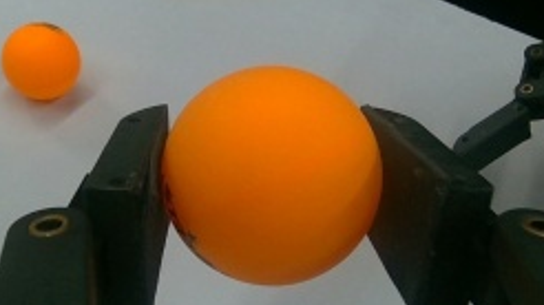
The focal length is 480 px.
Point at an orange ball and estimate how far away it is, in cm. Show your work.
Pixel: (40, 58)
Endpoints: (13, 33), (69, 89)
Apparent span = √((69 - 13)² + (89 - 33)²) = 79 px
Physical span ≈ 3.9 cm
Depth = focal length × physical span / apparent span = 480 × 3.9 / 79 = 23.7 cm
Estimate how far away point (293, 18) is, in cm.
35.0
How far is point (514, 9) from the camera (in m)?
0.59
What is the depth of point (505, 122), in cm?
22.1
